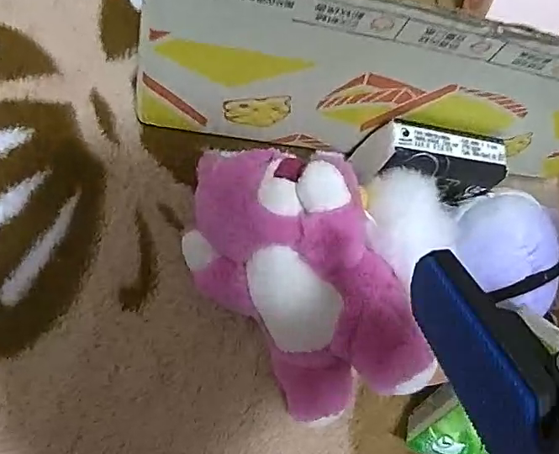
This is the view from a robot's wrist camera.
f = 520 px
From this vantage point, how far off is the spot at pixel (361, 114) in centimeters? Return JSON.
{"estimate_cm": 21.1}
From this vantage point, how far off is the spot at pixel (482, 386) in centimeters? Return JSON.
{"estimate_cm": 8.7}
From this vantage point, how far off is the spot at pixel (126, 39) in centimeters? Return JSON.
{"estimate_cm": 23.7}
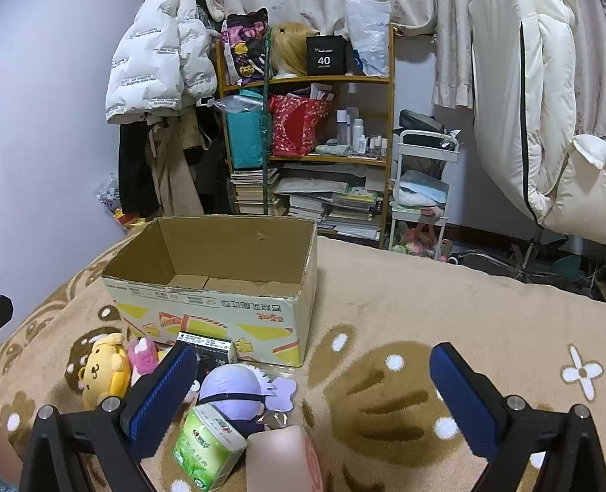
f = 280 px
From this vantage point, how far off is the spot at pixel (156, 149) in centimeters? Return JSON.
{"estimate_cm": 102.9}
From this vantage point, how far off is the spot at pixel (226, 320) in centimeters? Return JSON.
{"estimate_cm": 26.0}
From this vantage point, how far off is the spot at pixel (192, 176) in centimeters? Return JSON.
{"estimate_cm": 117.9}
